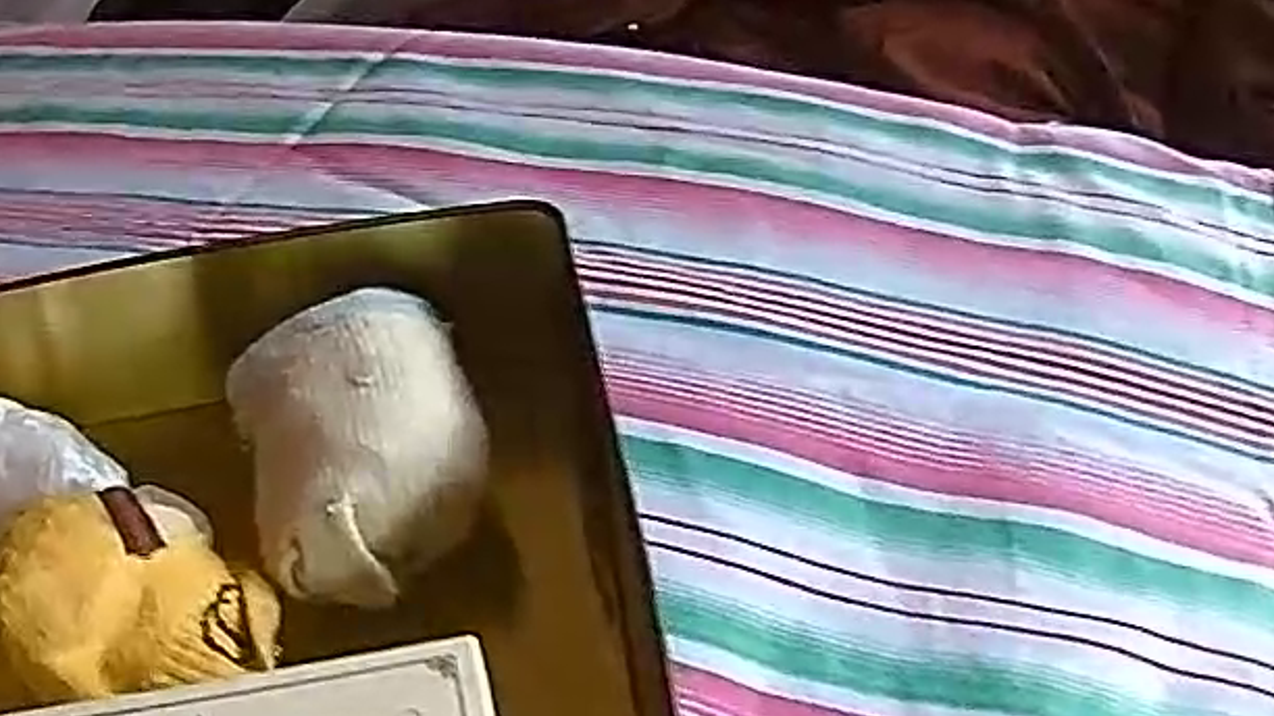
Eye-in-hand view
**Should someone behind the camera, looking the same way, grab the yellow plush located at 107,602 with their left or right hand to avoid reaching across their body?**
left

**Would a coin placed midway between the yellow plush located at 107,602 and the cream sock roll located at 367,444 be on the right of the cream sock roll located at 367,444 in the photo?**
no

**Would turning the camera right reduce the error in centring the brown cloth located at 1218,32?**
yes

**Which side should I shove the brown cloth located at 1218,32 from, left or right, so it slides out of the frame across the closer side edge?**
left

